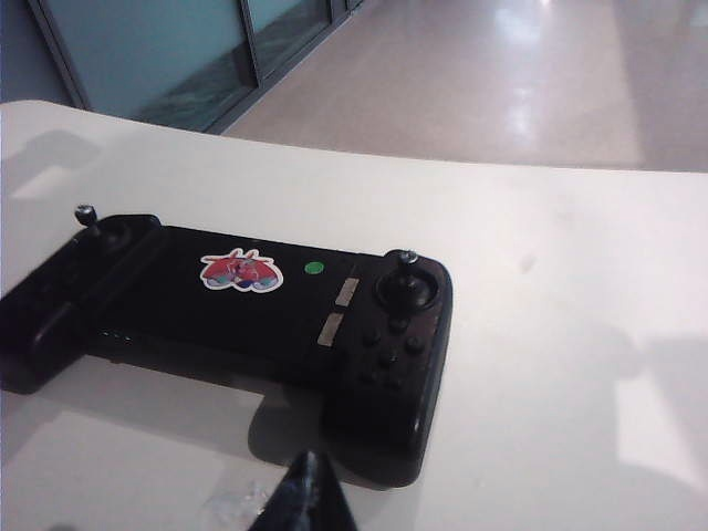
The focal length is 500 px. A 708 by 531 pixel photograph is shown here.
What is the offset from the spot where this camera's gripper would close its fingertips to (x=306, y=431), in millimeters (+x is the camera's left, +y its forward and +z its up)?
(15, 128, -37)

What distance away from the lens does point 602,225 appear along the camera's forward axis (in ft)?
1.04

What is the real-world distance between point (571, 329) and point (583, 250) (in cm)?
6.5

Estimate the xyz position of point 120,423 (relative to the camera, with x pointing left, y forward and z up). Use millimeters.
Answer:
(111, 233, -73)

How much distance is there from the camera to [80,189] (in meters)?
0.39

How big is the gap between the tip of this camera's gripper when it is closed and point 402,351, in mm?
110

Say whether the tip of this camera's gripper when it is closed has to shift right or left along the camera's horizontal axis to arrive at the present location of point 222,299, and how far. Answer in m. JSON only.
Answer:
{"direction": "left", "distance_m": 0.059}

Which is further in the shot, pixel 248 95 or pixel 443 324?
pixel 248 95

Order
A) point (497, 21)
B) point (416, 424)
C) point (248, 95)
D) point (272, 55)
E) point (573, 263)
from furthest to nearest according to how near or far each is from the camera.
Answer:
point (497, 21), point (272, 55), point (248, 95), point (573, 263), point (416, 424)

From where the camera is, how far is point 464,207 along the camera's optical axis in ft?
1.12

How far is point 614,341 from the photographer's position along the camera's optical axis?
249mm

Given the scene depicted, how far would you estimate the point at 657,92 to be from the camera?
200.1cm

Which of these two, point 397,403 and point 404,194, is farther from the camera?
point 404,194

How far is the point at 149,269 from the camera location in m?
0.27

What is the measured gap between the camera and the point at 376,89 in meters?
2.23

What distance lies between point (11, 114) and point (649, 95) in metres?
2.15

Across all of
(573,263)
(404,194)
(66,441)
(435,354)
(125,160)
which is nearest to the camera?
(435,354)

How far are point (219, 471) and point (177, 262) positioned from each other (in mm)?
113

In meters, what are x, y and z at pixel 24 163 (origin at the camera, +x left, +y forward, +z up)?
(0.286, 0.430, 0.086)

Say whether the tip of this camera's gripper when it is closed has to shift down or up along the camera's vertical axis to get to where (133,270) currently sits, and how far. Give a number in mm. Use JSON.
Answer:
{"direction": "up", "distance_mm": 34}

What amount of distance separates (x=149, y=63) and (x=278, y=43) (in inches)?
35.30

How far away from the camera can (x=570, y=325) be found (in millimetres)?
258

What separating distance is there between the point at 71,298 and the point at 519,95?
2110 millimetres

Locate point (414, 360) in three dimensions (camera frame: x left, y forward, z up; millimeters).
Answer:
(-21, 199, -38)

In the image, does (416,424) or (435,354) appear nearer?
(416,424)

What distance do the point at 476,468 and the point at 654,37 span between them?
113.58 inches

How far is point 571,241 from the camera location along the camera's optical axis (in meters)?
0.31
